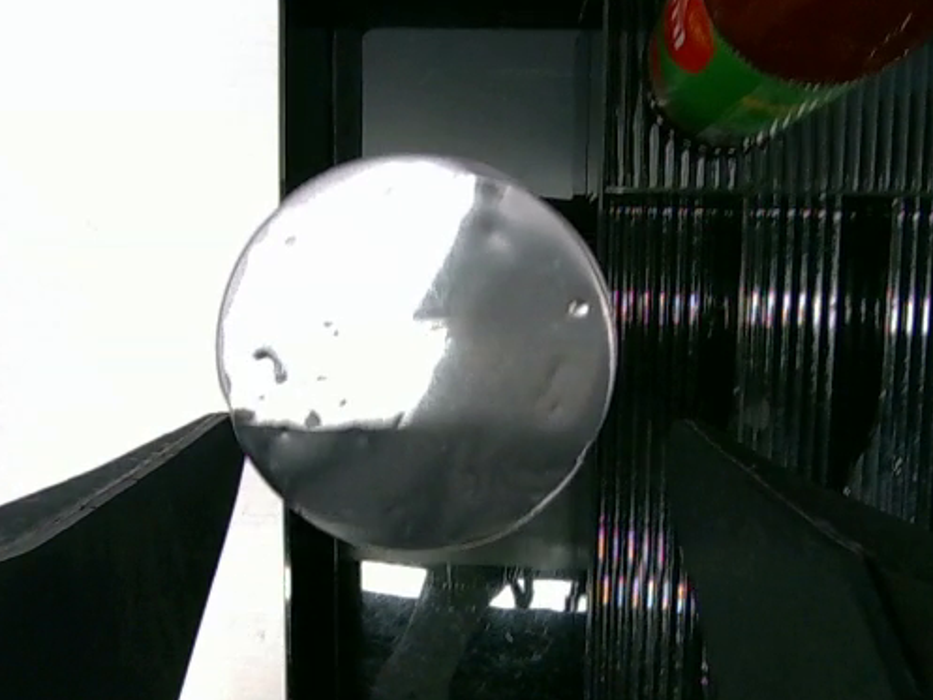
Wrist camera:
### Determine whether the silver-capped jar is wider than 2 cm.
1: No
2: Yes
2

### What's nearer the camera in this picture, the slim red bottle or the silver-capped jar?
1: the silver-capped jar
2: the slim red bottle
1

### What is the direct line distance between the silver-capped jar at (417, 378) and the slim red bottle at (791, 19)?
1: 18.3 cm
2: 10.2 cm
2

